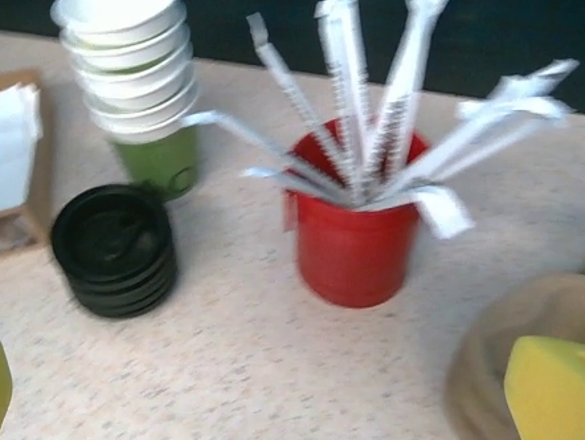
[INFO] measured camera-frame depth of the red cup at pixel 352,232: 0.334 meters
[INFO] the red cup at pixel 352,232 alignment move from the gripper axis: 0.065 meters right, 0.111 meters down
